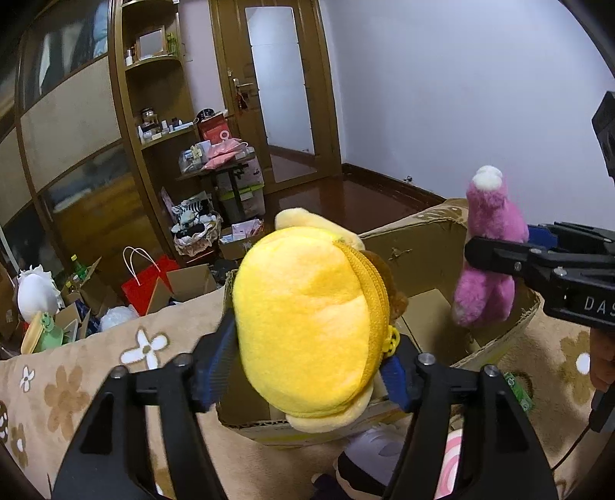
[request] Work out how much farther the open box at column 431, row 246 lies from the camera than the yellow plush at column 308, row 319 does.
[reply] 15.3 cm.
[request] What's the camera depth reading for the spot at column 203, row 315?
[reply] 31.2 cm.
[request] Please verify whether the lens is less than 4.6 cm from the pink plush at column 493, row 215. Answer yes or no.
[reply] No.
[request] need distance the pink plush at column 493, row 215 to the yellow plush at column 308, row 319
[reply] 11.0 cm.
